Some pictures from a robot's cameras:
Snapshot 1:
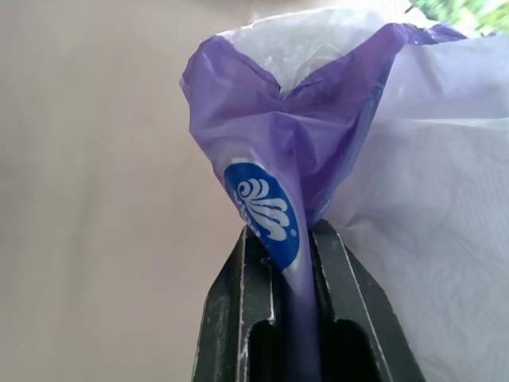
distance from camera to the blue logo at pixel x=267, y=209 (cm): 6.3
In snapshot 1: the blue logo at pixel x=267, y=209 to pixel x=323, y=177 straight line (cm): 2.3
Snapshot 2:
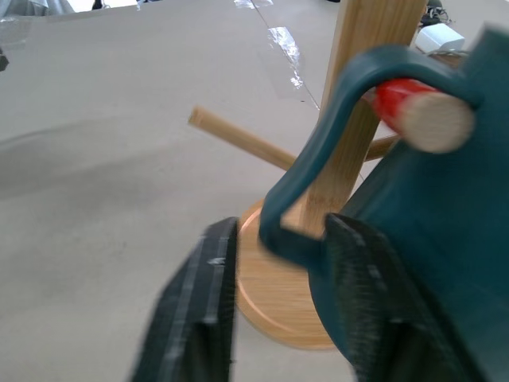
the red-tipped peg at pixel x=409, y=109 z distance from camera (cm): 6.4
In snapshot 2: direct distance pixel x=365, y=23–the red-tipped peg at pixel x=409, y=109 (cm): 4.1
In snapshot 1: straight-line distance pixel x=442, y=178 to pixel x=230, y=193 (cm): 5.9
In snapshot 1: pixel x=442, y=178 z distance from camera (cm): 8.5
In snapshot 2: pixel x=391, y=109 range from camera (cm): 6.8
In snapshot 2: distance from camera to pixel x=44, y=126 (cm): 33.4
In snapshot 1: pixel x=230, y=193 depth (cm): 6.7
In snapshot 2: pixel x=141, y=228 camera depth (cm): 26.0
